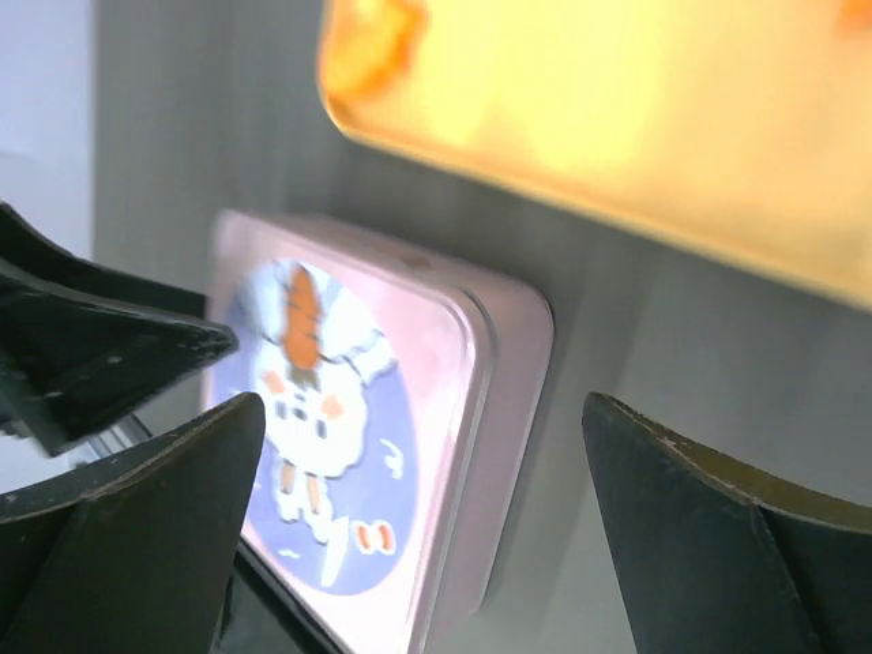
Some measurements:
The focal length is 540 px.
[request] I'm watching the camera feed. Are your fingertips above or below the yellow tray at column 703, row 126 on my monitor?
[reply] below
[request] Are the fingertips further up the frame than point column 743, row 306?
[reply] no
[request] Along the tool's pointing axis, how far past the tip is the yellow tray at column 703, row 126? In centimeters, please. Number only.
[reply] 9.4
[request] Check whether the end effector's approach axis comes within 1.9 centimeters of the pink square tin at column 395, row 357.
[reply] no
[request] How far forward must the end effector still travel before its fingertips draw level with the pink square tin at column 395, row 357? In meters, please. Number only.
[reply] 0.049
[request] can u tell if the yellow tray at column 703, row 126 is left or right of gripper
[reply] right
